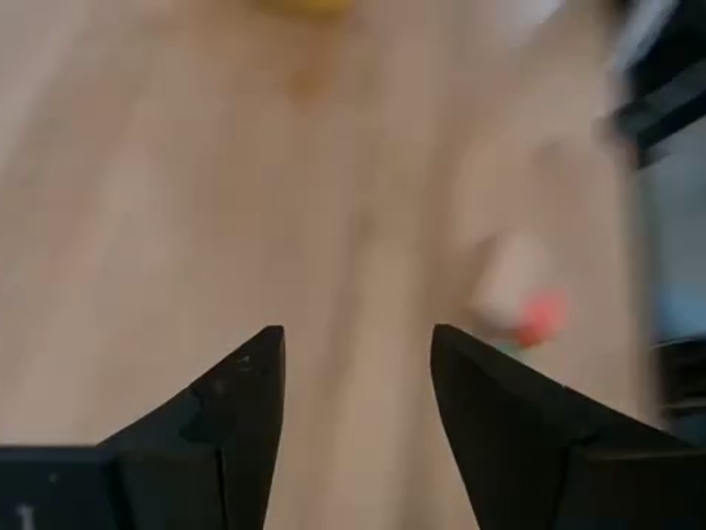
Input: Is the spot at (x=300, y=470) farther from the camera than the spot at (x=264, y=234)?
Output: No
Input: what is distance of the spot at (x=290, y=255) to the camera
[mm]
Output: 255 mm
Input: Estimate the distance from the camera to the spot at (x=72, y=25). [mm]
Output: 252 mm
Input: Depth estimate for the spot at (x=78, y=245), please. [mm]
Output: 215 mm
Input: Could you estimate how far the spot at (x=553, y=398) is from the camera, in mm?
Output: 72 mm
Input: Check whether the distance from the camera to the spot at (x=186, y=308) is below 510 mm.
Output: Yes
Input: The spot at (x=290, y=255) to the spot at (x=264, y=234), how far, in mm?
Output: 18 mm
